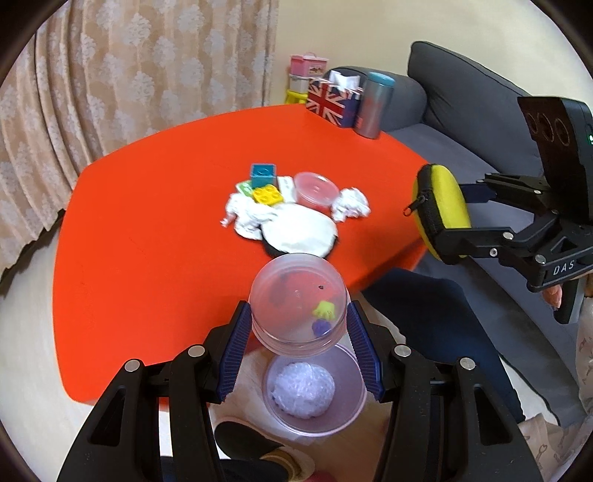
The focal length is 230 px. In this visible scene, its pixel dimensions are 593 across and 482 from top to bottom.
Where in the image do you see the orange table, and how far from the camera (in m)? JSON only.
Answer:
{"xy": [148, 241], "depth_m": 0.232}

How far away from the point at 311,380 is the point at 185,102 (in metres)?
1.336

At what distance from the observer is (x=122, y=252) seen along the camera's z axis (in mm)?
216

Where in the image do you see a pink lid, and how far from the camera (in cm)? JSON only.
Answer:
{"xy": [316, 188], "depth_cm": 28.4}

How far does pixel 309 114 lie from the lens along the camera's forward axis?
529 millimetres

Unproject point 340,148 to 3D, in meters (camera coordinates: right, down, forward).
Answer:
(0.082, -0.203, 0.412)

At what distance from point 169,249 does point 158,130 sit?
1.079 metres

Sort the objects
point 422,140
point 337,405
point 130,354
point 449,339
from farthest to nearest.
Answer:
point 422,140 → point 337,405 → point 449,339 → point 130,354

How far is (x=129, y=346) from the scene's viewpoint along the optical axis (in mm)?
157

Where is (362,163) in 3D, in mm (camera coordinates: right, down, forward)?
(116, -161, 385)

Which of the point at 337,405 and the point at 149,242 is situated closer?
the point at 149,242

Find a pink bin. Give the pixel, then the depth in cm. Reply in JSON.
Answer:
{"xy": [313, 389], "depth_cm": 51.5}

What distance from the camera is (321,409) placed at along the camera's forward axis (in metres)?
0.480

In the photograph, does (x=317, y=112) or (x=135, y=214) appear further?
(x=317, y=112)

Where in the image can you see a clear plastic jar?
(298, 302)

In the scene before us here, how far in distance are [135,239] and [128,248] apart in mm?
15

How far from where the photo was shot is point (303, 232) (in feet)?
0.797

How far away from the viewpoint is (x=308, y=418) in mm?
459

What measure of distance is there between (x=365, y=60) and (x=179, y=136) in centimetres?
136.3

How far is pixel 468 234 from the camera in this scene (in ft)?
0.353

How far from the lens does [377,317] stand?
0.713 meters
